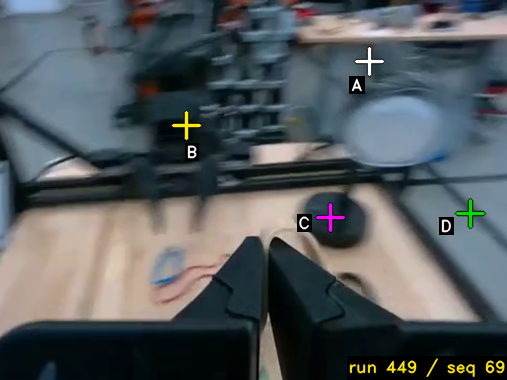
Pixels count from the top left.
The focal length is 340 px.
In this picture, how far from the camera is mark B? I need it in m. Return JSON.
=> {"result_m": 0.37}
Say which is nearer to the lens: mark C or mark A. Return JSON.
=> {"result": "mark C"}
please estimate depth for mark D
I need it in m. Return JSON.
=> {"result_m": 1.90}
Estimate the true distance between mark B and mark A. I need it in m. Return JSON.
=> {"result_m": 3.20}
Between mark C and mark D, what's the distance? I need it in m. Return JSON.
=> {"result_m": 1.64}
